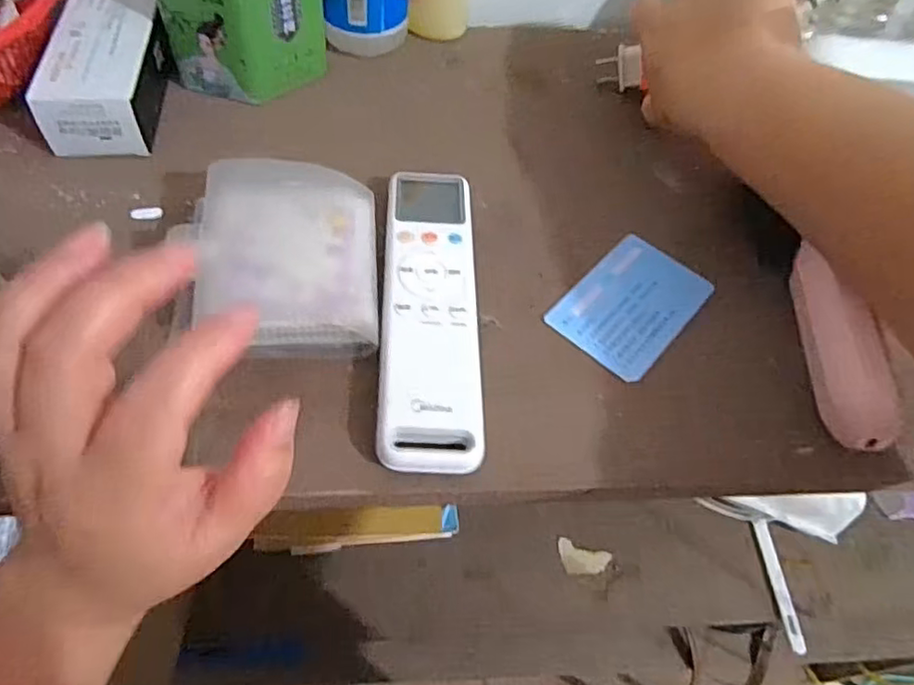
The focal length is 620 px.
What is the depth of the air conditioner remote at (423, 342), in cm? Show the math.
Opposite edges: (431, 174), (429, 474)
Real size: about 14.8 cm
Size in pixels = sqrt((431 - 429)^2 + (474 - 174)^2) = 300 px
Distance from the camera = focal length * real size / size in pixels = 620 * 14.8 / 300 = 30.6 cm
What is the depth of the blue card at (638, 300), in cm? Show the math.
Opposite edges: (668, 254), (585, 354)
Real size: about 6.8 cm
Size in pixels = sqrt((668 - 585)^2 + (354 - 254)^2) = 130 px
Distance from the camera = focal length * real size / size in pixels = 620 * 6.8 / 130 = 32.4 cm
